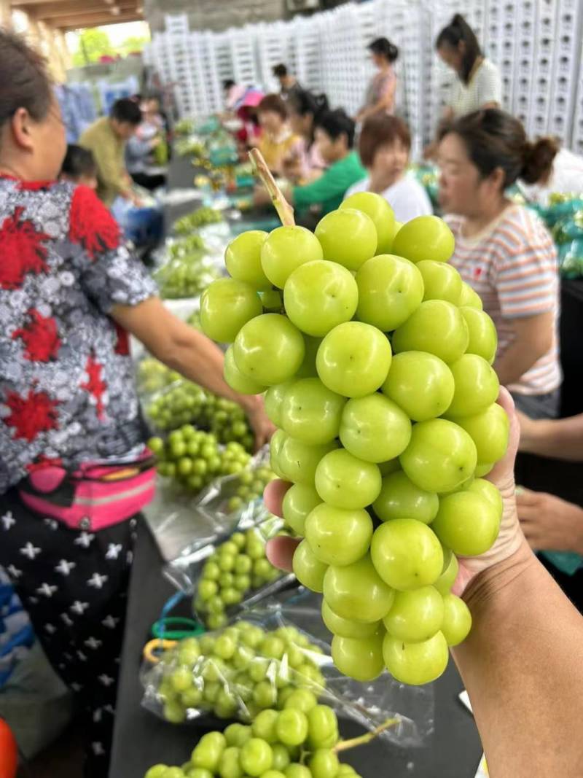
* **the bunch of green grapes @ (372, 422) depth value:** 0.32 m
* **depth of the green grape @ (415, 615):** 0.34 m
* **direct distance the spot at (460, 502)–the bunch of green grapes @ (372, 422):** 0.06 m
* **estimated depth of the spot at (492, 421):** 0.35 m
* **measured depth of the spot at (278, 344):** 0.33 m
* **distance from the green grape @ (415, 615) to the spot at (278, 344):** 0.13 m
